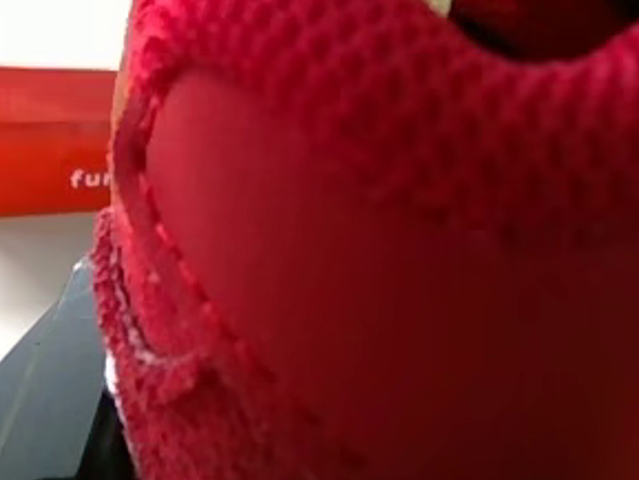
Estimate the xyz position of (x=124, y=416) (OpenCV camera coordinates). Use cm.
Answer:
(-1.4, 1.3, 6.4)

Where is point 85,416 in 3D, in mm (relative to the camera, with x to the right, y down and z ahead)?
(-18, 13, 67)

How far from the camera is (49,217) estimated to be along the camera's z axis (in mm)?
465

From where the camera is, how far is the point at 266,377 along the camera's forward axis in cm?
5.5

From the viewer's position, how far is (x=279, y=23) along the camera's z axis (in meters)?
0.05

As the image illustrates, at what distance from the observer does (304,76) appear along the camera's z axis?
5.3cm

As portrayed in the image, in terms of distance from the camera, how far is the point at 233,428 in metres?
0.06

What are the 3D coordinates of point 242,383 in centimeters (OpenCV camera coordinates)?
(-0.5, 0.9, 5.5)

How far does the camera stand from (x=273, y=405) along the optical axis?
0.181 feet

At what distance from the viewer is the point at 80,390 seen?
6.9 centimetres

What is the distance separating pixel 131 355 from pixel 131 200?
0.43 inches

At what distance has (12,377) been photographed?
0.235ft

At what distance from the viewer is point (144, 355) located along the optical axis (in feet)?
0.20
